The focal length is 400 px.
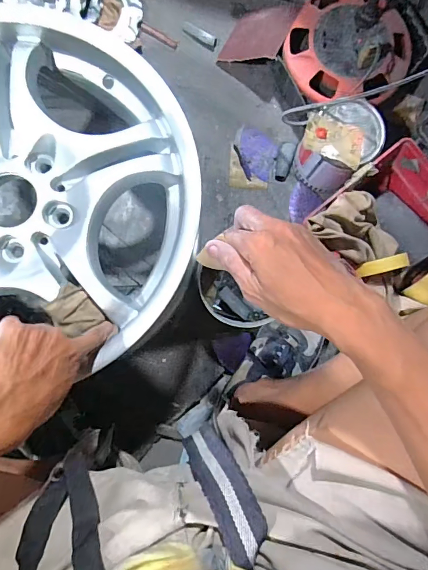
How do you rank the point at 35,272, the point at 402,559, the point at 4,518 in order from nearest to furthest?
the point at 402,559, the point at 4,518, the point at 35,272

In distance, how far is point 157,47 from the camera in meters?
0.695

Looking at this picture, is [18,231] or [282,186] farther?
[282,186]

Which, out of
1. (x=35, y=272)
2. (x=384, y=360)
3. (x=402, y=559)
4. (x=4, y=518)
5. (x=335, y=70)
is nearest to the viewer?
(x=384, y=360)

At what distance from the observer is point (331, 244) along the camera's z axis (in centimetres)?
53.4

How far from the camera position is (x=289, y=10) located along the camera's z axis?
63.3 centimetres

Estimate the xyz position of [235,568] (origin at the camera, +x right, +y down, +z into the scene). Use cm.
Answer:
(1.7, 22.0, 31.6)

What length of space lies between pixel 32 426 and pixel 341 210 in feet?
1.381

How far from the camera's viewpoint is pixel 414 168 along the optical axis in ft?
1.838

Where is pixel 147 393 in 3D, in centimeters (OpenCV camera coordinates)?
(-11.0, 17.9, 67.3)

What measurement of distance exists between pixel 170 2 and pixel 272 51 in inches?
8.85

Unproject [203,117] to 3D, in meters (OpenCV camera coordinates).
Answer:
(-0.018, -0.289, 0.691)

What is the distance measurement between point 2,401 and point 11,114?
13.99 inches

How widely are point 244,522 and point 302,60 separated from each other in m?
0.622

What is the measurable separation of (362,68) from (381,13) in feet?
0.332

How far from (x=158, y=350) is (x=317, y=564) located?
0.396m

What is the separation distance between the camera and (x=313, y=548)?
333mm

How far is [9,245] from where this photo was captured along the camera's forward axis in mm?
507

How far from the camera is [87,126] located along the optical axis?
0.703 meters

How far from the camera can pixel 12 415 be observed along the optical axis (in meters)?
0.327

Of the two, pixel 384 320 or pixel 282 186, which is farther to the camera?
pixel 282 186

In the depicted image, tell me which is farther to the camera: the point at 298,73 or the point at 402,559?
the point at 298,73

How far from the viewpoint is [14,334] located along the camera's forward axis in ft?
1.246
